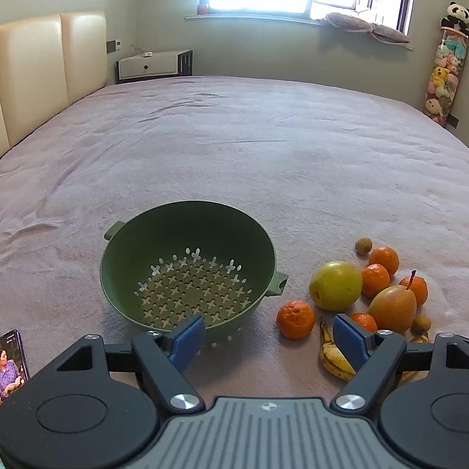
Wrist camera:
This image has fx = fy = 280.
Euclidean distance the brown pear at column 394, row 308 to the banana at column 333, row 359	3.8 inches
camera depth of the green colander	15.0 inches
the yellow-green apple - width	2.6 inches
